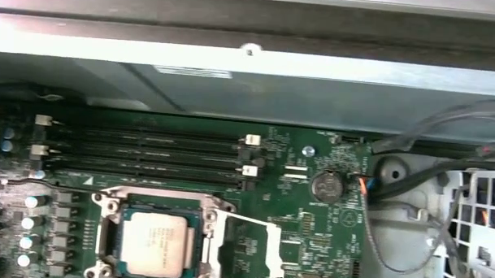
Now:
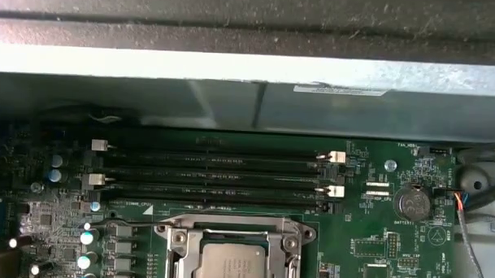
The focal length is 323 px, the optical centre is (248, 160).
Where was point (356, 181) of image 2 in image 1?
[276, 164]
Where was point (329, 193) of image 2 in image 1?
[244, 172]
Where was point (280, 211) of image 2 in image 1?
[204, 188]
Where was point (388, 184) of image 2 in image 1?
[305, 168]
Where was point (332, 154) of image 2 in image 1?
[248, 137]
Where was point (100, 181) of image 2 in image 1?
[42, 152]
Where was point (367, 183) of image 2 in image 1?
[286, 166]
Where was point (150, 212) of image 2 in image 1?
[90, 183]
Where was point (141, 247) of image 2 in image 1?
[81, 213]
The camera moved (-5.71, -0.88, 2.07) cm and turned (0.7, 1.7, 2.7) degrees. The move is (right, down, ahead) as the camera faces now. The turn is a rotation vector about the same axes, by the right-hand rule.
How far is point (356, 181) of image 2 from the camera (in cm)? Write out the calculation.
In image 1: (276, 164)
Lens distortion: small
Without the rotation = (276, 164) rotated by (-0.7, -1.7, -2.7) degrees = (267, 167)
Disparity in x = 267 − 356 = -89 px
Pixels from centre = 267 − 248 = 19 px
Depth = (focal length × move right − pixels from centre × move ahead) ÷ disparity = (323 × (-5.71) − 19 × 2.07) ÷ (-89) = (-1844.33 − 39.33) ÷ (-89) = -1883.66 ÷ (-89) = 21.2 cm
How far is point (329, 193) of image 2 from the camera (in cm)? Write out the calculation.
In image 1: (244, 172)
Lens distortion: small
Without the rotation = (244, 172) rotated by (-0.7, -1.7, -2.7) degrees = (235, 176)
Disparity in x = 235 − 329 = -94 px
Pixels from centre = 235 − 248 = -13 px
Depth = (focal length × move right − pixels from centre × move ahead) ÷ disparity = (323 × (-5.71) − (-13) × 2.07) ÷ (-94) = (-1844.33 − (-26.91)) ÷ (-94) = -1817.42 ÷ (-94) = 19.3 cm
